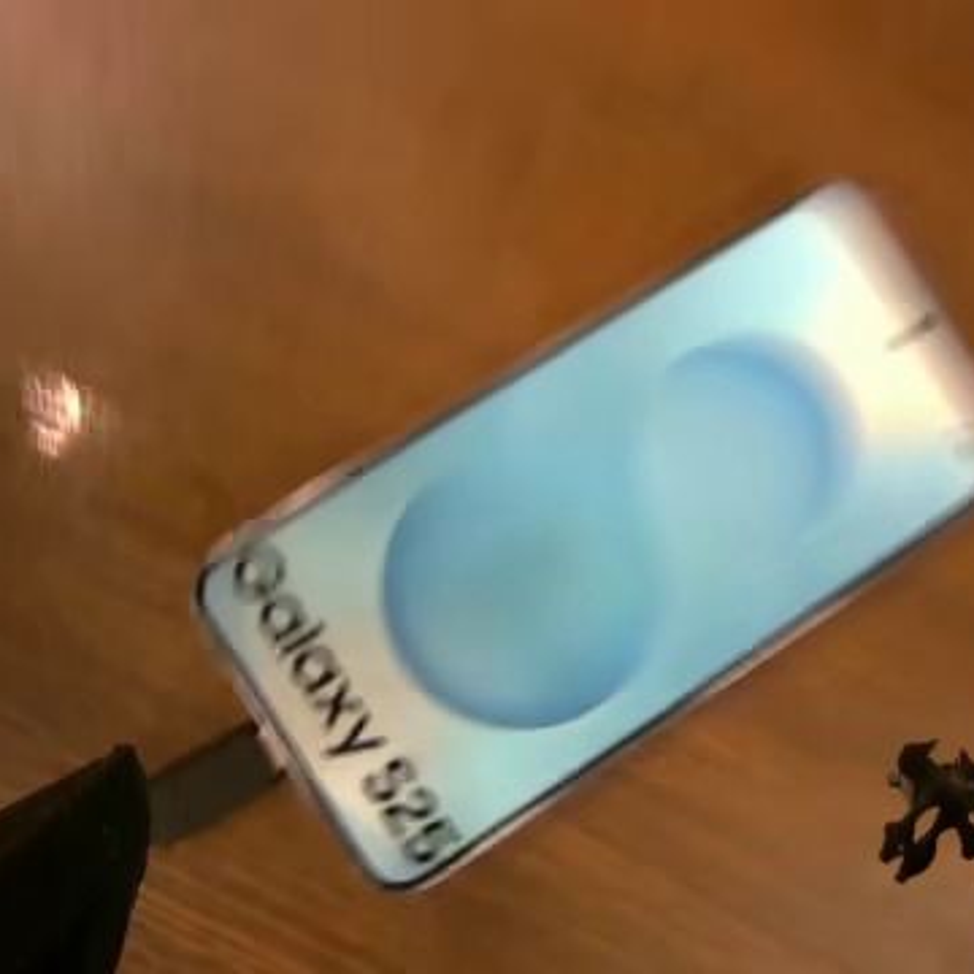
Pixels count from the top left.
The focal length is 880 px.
Input: Forward distance along the gripper's pointing direction, fingertips to the phone at 607,528 (cm)? A rough figure will do.
Output: around 7 cm
